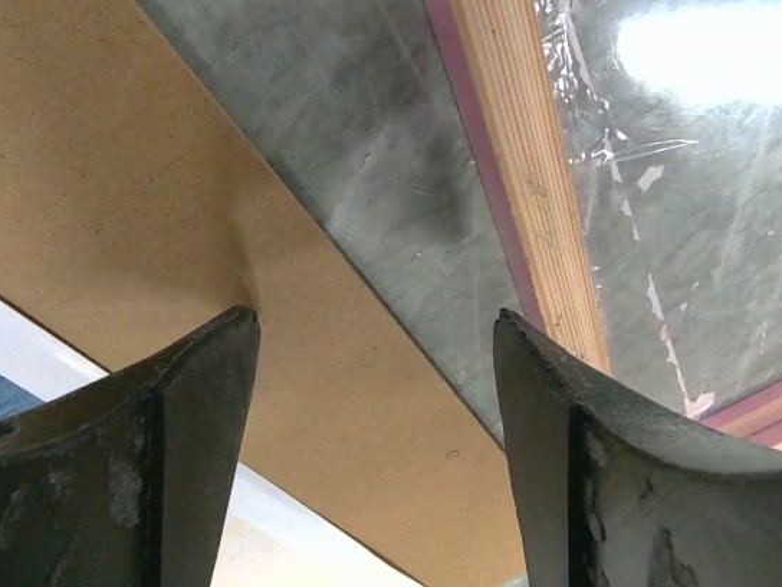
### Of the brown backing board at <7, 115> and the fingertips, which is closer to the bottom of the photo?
the fingertips

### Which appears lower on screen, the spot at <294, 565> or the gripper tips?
the spot at <294, 565>

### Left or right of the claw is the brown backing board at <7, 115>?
left

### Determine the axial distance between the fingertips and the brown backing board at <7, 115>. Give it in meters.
0.011

